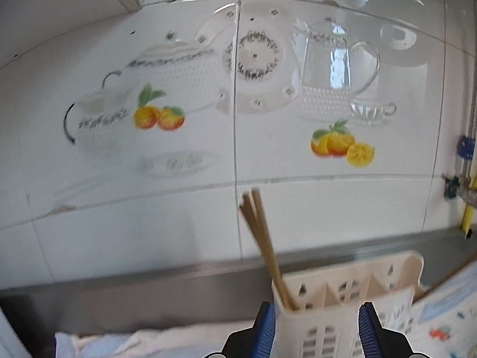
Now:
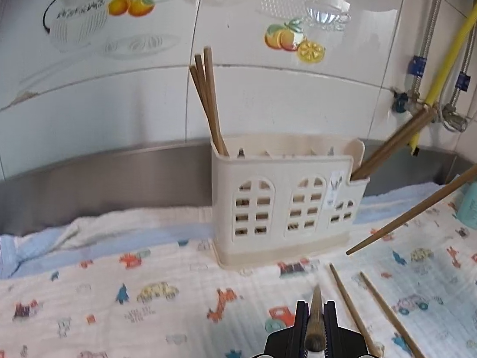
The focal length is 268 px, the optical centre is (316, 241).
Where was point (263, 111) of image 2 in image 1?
[318, 223]
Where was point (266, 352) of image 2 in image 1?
on the gripper
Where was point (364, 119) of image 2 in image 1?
[418, 213]
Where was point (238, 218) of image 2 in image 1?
[305, 354]
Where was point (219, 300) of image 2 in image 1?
out of view
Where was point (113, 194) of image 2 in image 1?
[173, 311]
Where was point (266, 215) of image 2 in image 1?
[332, 349]
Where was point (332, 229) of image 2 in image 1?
hidden
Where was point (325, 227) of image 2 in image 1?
hidden
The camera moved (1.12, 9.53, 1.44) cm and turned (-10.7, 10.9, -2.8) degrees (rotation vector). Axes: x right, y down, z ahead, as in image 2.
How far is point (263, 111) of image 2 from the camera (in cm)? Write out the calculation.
Same point in image 1: (318, 223)
Lens distortion: too large to triangulate
Estimated depth ≈ 36.4 cm
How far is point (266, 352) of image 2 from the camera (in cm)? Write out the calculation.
Same point in image 1: it moves with the camera, so can't triangulate
Estimated depth ≈ 9.0 cm
